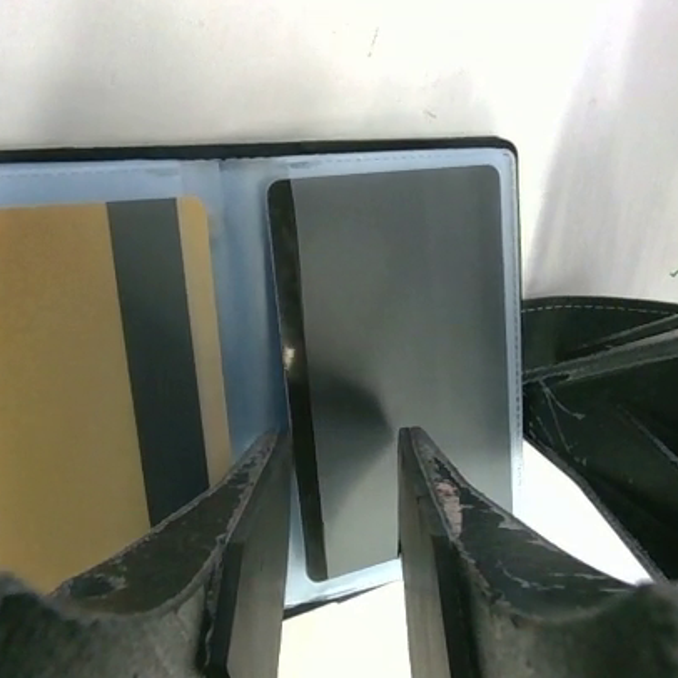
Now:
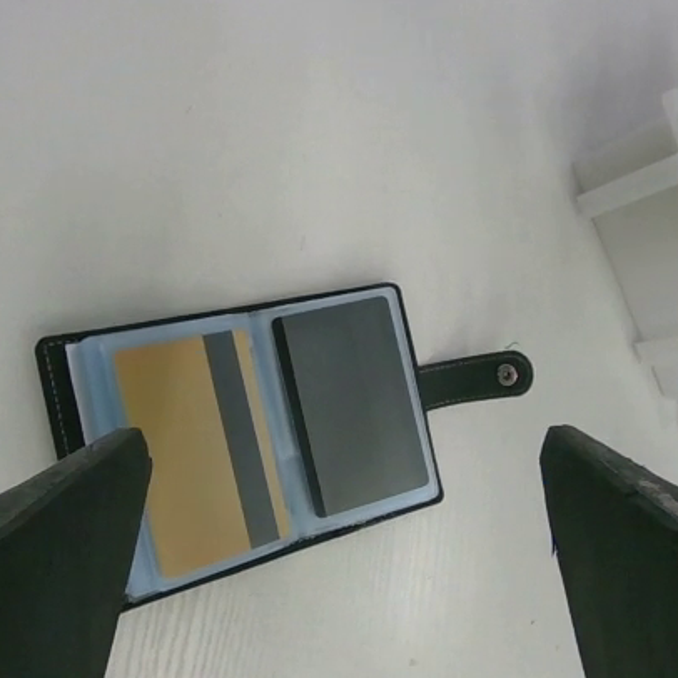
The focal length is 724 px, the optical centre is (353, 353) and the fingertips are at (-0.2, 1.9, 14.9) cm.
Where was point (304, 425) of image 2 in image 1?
[313, 408]
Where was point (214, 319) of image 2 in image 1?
[144, 169]
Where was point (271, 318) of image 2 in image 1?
[268, 179]
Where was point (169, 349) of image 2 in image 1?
[19, 224]
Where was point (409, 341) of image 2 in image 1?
[519, 250]
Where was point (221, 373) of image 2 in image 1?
[140, 283]
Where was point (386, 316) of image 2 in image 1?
[492, 207]
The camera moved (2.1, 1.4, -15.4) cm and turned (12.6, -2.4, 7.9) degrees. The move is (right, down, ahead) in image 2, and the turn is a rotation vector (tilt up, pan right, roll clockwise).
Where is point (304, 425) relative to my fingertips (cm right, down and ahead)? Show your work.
Match in image 1: (313, 408)
Lens distortion: small
Corrected for the turn = (313, 408) rotated by (-12.6, 2.4, -7.9) degrees = (362, 576)
Parallax in y = 576 - 425 = 151 px
Pixels from centre = 576 - 353 = 223 px
Depth = (focal length * move down - pixels from centre * move ahead) / parallax = (724 * 1.4 - 223 * (-15.4)) / 151 = (1013.6 - (-3434.2)) / 151 = 4447.8 / 151 = 29.5 cm
Right of the camera = (x - centre x) * depth / focal length = (304 - 353) * 29.5 / 724 = -2.0 cm
Down from the camera = (y - centre y) * depth / focal length = (425 - 353) * 29.5 / 724 = 2.9 cm
Offset = (right, down, depth) - fingertips = (-2.0, 2.9, 29.5) - (-0.2, 1.9, 14.9) = (-1.8, 1.0, 14.6) cm
Would the fingertips close on that exact spot? no
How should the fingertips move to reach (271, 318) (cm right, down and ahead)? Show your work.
Match in image 1: (268, 179)
Lens distortion: small
Corrected for the turn = (268, 179) rotated by (-12.6, 2.4, -7.9) degrees = (289, 352)
Parallax in y = 352 - 318 = 34 px
Pixels from centre = 352 - 353 = -1 px
Depth = (focal length * move down - pixels from centre * move ahead) / parallax = (724 * 1.4 - (-1) * (-15.4)) / 34 = (1013.6 - 15.4) / 34 = 998.2 / 34 = 29.4 cm
Right of the camera = (x - centre x) * depth / focal length = (271 - 353) * 29.4 / 724 = -3.3 cm
Down from the camera = (y - centre y) * depth / focal length = (318 - 353) * 29.4 / 724 = -1.4 cm
Offset = (right, down, depth) - fingertips = (-3.3, -1.4, 29.4) - (-0.2, 1.9, 14.9) = (-3.1, -3.3, 14.5) cm
Would the fingertips close on that exact spot? no
